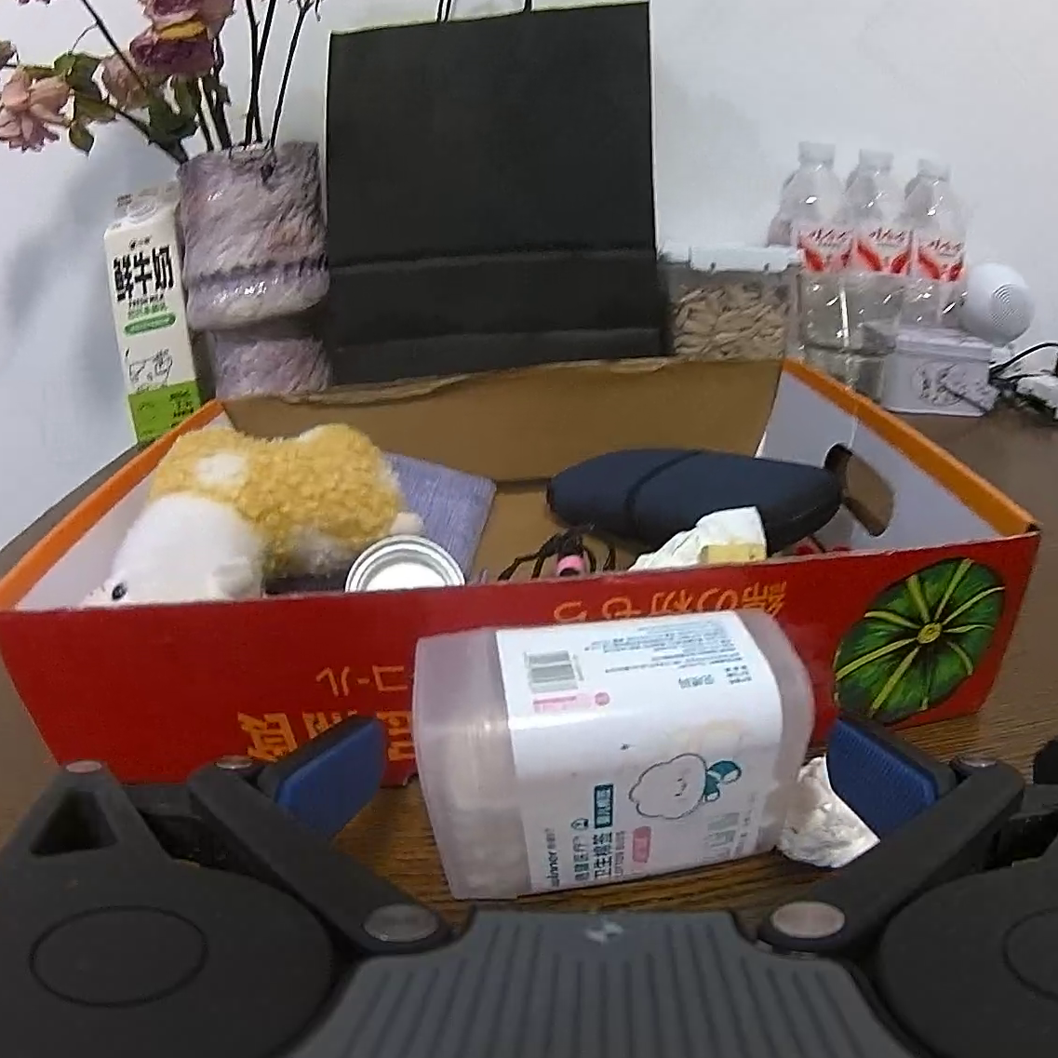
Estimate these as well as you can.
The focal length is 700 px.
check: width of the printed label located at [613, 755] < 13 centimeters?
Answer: Yes
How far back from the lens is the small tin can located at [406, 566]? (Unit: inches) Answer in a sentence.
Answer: In this image, the depth of the small tin can located at [406, 566] is roughly 9.4 inches.
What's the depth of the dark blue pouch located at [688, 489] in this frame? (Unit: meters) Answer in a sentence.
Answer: Looking through the camera, the dark blue pouch located at [688, 489] is about 0.289 meters away.
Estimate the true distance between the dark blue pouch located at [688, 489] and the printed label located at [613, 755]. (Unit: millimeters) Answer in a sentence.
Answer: Between the dark blue pouch located at [688, 489] and the printed label located at [613, 755], the distance is 173 millimeters.
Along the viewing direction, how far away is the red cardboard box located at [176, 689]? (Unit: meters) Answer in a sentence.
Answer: The z-distance from the camera to the red cardboard box located at [176, 689] is 0.166 meters.
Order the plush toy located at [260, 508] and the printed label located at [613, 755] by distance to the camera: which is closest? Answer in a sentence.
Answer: For the plush toy located at [260, 508] versus the printed label located at [613, 755], closer to the camera is the printed label.
